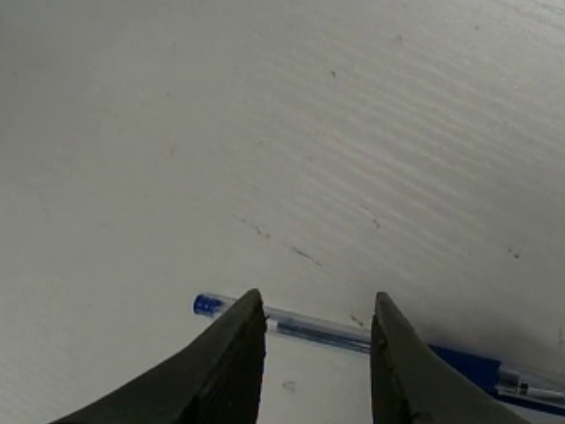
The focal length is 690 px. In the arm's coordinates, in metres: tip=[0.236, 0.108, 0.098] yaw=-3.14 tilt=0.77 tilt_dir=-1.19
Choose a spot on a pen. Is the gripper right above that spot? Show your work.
Pen: pixel (553, 394)
Going straight down, the gripper lands at: (414, 235)
Gap right in the picture ≈ 0.048 m
Gap up in the picture ≈ -0.049 m
Picture right, in the arm's axes = (cos(yaw), sin(yaw)) = (cos(-3.14), sin(-3.14)) = (-1.000, -0.002)
Picture up, in the arm's axes = (-sin(yaw), cos(yaw)) = (0.002, -1.000)
Move = gap right × picture right + gap up × picture up = 0.048 × (-1.000, -0.002) + (-0.049) × (0.002, -1.000) = (-0.048, 0.049) m
Target = tip + move = (0.236, 0.108) + (-0.048, 0.049) = (0.188, 0.157) m
Distance to move = √((-0.048)² + 0.049²) = 0.069 m
Lined up (within 0.02 m)? 0.069 ≥ 0.02, so no
